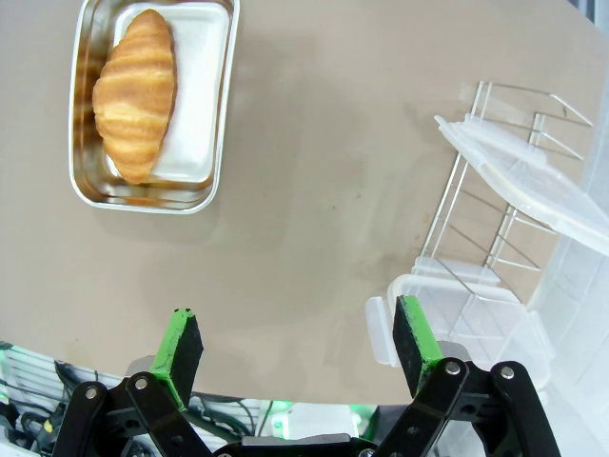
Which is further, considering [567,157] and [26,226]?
[567,157]

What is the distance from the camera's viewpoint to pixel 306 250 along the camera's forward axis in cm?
33.5

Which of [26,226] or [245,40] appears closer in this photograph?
[245,40]

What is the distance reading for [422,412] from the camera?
0.242 ft

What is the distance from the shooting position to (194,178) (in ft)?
0.97

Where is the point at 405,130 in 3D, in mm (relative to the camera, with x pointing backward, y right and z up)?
(-303, 90, 96)

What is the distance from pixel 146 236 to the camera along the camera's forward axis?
0.31 metres

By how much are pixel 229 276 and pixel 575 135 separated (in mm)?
439

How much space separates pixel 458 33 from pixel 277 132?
7.89 inches

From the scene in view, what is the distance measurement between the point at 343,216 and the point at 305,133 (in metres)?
0.09

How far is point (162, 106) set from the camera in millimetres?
231

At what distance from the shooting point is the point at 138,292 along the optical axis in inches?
13.05

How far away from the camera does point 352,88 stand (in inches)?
11.14

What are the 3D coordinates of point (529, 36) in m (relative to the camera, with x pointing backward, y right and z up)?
(-0.277, 0.240, 0.214)

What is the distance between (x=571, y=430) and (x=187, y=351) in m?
1.25

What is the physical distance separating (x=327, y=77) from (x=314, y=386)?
346 millimetres

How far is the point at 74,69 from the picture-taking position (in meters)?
0.22

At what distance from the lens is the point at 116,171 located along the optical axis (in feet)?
0.93

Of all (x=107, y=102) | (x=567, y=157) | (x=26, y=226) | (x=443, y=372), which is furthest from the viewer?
(x=567, y=157)

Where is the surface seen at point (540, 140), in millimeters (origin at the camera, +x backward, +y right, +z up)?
(-321, 264, 106)

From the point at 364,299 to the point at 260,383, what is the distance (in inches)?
6.44

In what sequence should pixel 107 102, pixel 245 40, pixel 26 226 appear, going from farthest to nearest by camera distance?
pixel 26 226, pixel 245 40, pixel 107 102

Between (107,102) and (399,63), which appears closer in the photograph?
(107,102)
